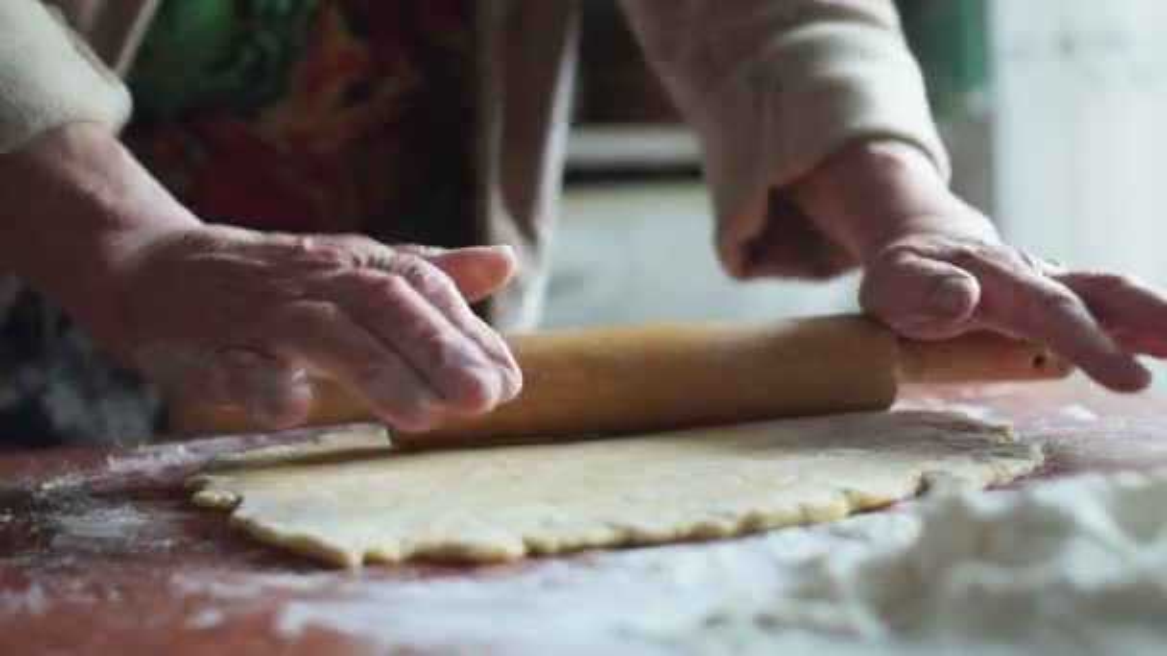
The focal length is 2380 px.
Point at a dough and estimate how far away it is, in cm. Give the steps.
Pixel: (599, 488)
Edge pixels: (202, 505), (1037, 453)
Apparent size = sqrt((1037 - 202)^2 + (505 - 453)^2) = 837 px
Physical size: about 32.2 cm
Distance = focal length * physical size / apparent size = 2380 * 32.2 / 837 = 91.6 cm
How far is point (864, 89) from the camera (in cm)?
116.4
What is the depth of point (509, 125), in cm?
139.7
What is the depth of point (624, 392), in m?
1.038
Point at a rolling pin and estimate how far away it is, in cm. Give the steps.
Pixel: (686, 376)
Edge pixels: (171, 422), (1054, 353)
Apparent size = sqrt((1054 - 171)^2 + (422 - 353)^2) = 886 px
Physical size: about 39.1 cm
Distance = focal length * physical size / apparent size = 2380 * 39.1 / 886 = 105.0 cm
